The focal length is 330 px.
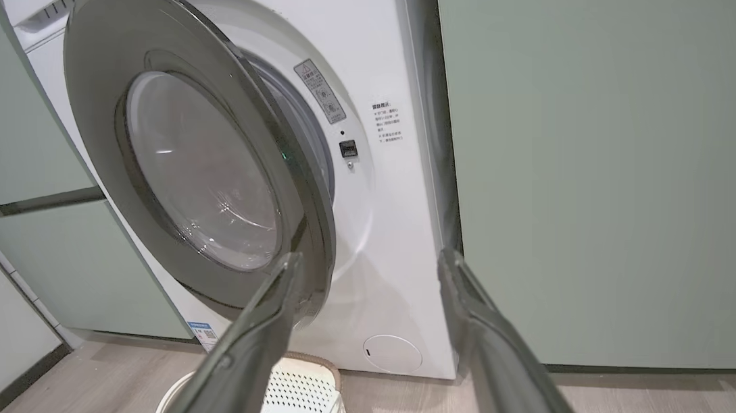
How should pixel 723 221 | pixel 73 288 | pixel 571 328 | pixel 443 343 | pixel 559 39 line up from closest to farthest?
1. pixel 559 39
2. pixel 723 221
3. pixel 571 328
4. pixel 443 343
5. pixel 73 288

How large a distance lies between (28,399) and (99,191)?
2.608 ft

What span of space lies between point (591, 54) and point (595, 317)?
359mm

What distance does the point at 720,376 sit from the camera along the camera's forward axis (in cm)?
52.6

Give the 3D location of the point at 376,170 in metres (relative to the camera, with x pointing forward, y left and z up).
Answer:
(0.432, -0.012, 0.046)

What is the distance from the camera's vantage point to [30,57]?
1.645ft

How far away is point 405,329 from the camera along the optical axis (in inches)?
22.30

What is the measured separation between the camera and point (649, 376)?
55.7 centimetres

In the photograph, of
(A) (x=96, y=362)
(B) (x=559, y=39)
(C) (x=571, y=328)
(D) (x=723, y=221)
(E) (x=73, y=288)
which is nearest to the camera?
(B) (x=559, y=39)

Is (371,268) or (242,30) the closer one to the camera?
(242,30)

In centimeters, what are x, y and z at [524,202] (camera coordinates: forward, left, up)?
(41.1, -19.5, 0.4)

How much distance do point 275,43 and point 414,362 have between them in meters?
0.56

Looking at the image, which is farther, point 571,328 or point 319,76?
point 571,328

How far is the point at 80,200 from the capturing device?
663 mm

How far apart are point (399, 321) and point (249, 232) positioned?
29.7 cm

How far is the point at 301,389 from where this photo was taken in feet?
1.99

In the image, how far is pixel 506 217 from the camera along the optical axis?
42.5cm

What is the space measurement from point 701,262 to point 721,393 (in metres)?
0.31

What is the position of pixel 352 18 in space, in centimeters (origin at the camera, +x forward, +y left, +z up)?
(35.3, 1.7, 20.2)

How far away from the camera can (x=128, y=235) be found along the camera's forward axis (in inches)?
25.81

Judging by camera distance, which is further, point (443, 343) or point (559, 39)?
point (443, 343)

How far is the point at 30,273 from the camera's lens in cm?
90.7

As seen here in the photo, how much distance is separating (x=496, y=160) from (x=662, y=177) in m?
0.18
